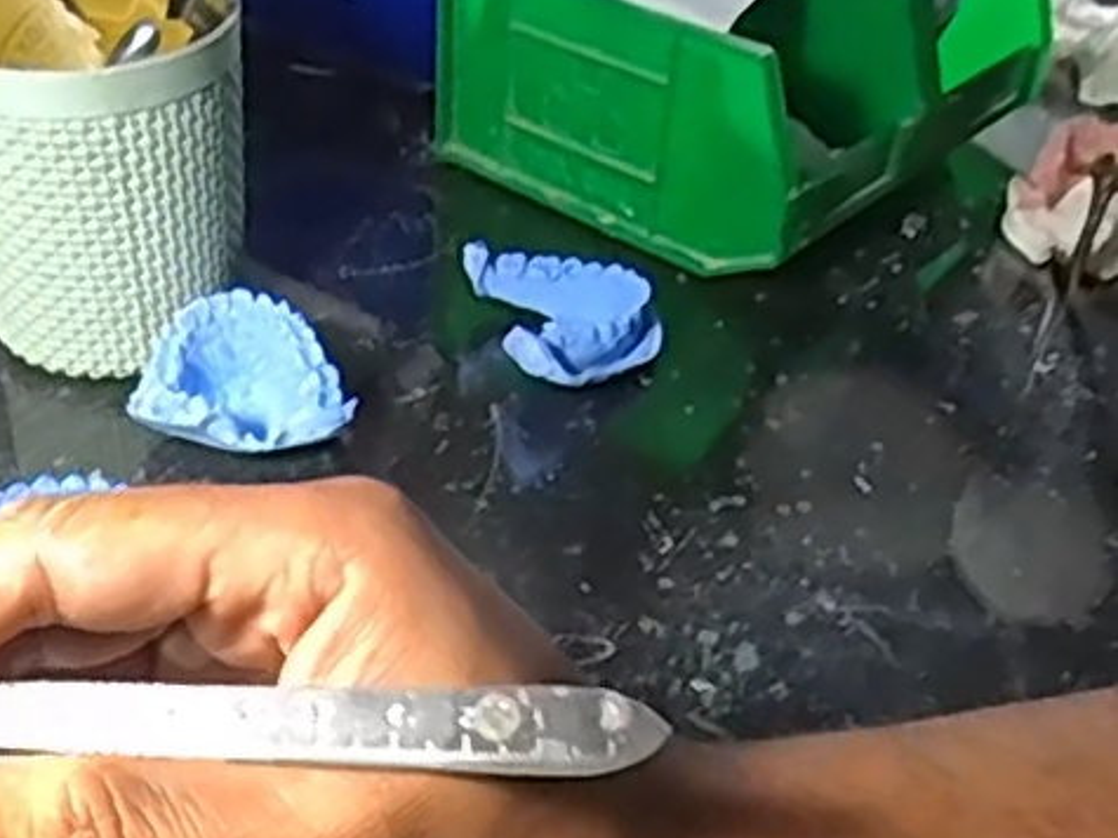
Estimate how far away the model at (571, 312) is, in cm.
46.3
